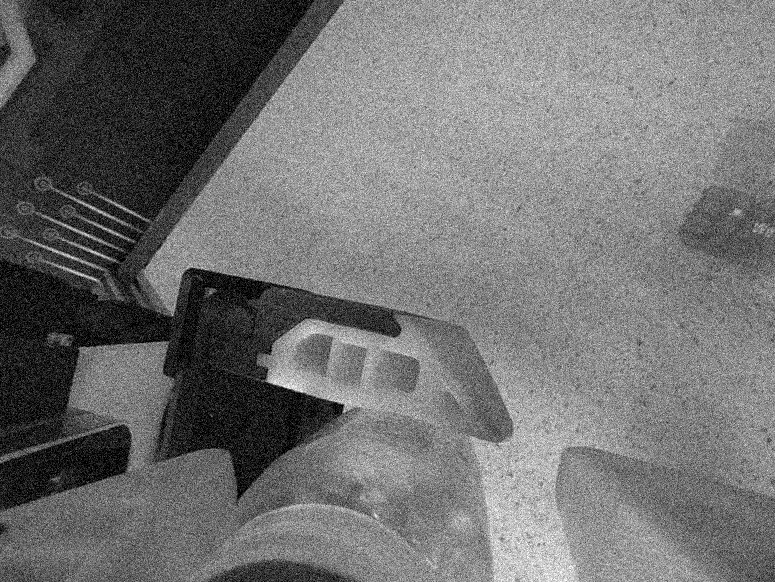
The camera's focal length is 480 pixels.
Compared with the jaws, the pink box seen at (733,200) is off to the right.
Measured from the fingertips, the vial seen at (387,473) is 8 mm away.
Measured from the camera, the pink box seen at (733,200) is 282 mm away.
